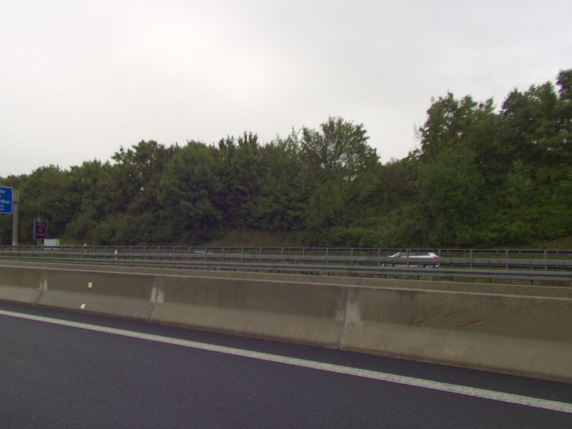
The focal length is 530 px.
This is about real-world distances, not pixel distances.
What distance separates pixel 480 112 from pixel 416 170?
6.50 m

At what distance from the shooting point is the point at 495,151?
4872cm

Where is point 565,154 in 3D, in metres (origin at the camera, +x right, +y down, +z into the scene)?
(19.18, -4.07, 41.59)

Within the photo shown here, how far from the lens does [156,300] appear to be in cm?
899

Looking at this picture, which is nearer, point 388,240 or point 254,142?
point 388,240

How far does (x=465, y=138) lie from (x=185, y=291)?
44.4m

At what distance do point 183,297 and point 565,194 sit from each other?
39.1 m

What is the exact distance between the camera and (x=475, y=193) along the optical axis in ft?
141

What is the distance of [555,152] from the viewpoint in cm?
4201

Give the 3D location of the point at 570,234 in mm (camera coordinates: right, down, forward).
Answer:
(19252, 1353, 40971)

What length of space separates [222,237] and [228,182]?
18.8 feet

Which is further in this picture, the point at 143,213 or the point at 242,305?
the point at 143,213

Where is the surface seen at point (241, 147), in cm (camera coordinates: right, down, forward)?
(-511, -727, 6031)

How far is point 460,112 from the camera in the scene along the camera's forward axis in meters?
48.2

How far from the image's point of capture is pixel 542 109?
4346cm

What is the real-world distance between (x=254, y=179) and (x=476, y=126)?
21414 millimetres

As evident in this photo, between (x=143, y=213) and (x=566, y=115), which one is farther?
(x=143, y=213)

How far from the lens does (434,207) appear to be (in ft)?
143

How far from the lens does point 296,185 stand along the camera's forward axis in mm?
51066

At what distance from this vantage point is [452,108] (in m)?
48.8

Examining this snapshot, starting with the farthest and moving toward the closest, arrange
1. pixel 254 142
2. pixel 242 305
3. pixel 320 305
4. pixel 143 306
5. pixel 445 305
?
1. pixel 254 142
2. pixel 143 306
3. pixel 242 305
4. pixel 320 305
5. pixel 445 305

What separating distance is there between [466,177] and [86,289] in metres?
36.9

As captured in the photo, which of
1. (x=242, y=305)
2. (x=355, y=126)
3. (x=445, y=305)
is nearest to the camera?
(x=445, y=305)
